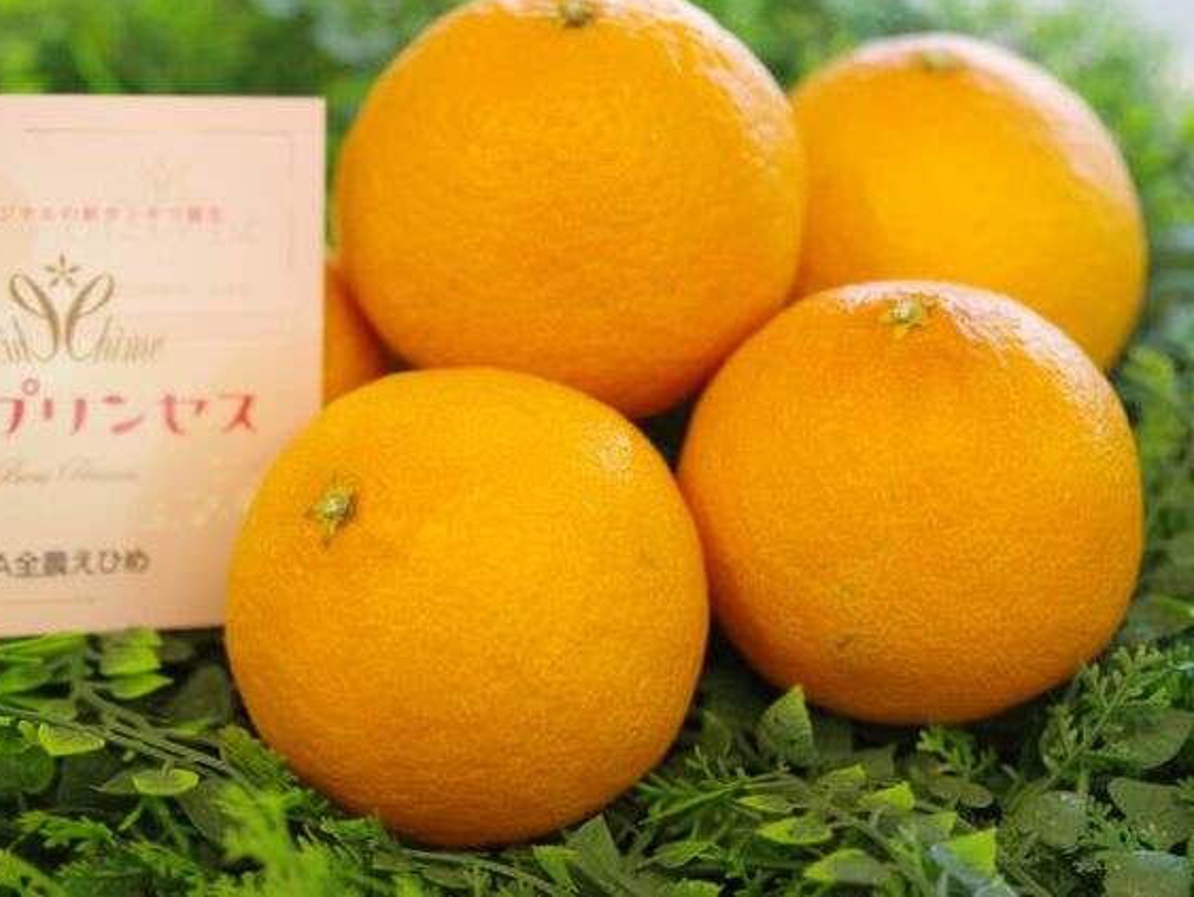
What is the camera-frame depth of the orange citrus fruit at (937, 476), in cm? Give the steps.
Opposite edges: (683, 496), (1143, 496)
Physical span across the line of sight ≈ 7.9 cm
Span in the image = 1143 - 683 = 460 px
Focal length ≈ 2830 px
Distance = focal length · physical span / span in the image = 2830 · 7.9 / 460 = 48.6 cm
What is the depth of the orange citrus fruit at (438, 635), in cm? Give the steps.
Opposite edges: (224, 607), (708, 607)
Physical span across the line of sight ≈ 8.0 cm
Span in the image = 708 - 224 = 484 px
Distance = focal length · physical span / span in the image = 2830 · 8.0 / 484 = 46.8 cm
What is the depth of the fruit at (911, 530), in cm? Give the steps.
Opposite edges: (677, 477), (1142, 477)
Physical span across the line of sight ≈ 8.0 cm
Span in the image = 1142 - 677 = 465 px
Distance = focal length · physical span / span in the image = 2830 · 8.0 / 465 = 48.7 cm
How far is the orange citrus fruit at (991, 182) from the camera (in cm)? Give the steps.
Opposite edges: (804, 221), (1144, 221)
Physical span across the line of sight ≈ 6.7 cm
Span in the image = 1144 - 804 = 340 px
Distance = focal length · physical span / span in the image = 2830 · 6.7 / 340 = 55.8 cm
